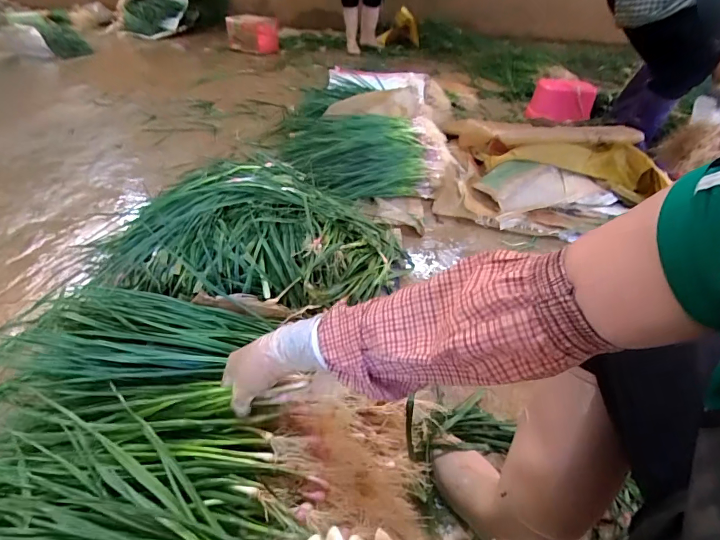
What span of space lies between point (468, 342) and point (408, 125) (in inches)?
49.67

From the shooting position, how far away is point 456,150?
151.4cm

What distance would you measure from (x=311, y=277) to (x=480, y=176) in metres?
0.83

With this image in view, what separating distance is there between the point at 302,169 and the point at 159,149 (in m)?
0.68

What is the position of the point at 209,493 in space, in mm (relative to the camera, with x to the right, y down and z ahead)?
(-160, 237, 422)

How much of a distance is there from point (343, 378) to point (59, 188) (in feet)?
4.94

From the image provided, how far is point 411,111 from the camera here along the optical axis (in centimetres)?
168.4

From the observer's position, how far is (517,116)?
2206 millimetres

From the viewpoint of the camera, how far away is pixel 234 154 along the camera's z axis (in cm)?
170.9

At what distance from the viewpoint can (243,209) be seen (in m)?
0.80

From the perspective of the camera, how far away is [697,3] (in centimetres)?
128.4

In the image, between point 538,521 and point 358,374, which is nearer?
point 358,374

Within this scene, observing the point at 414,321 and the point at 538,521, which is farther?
the point at 538,521

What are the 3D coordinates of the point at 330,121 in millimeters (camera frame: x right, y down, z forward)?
(-107, -548, 1465)

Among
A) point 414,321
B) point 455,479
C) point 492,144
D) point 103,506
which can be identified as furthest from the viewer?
point 492,144

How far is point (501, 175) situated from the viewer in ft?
4.33

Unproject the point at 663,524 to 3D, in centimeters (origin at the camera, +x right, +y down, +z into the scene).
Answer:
(27.2, 22.9, 35.7)

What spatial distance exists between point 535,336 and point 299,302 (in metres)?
0.53

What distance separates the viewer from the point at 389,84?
1.86 meters

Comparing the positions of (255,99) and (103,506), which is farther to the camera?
(255,99)

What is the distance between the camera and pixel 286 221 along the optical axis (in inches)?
31.51

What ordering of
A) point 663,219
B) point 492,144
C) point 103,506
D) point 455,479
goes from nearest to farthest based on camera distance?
point 663,219, point 103,506, point 455,479, point 492,144

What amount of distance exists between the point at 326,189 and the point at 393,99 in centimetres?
50.6
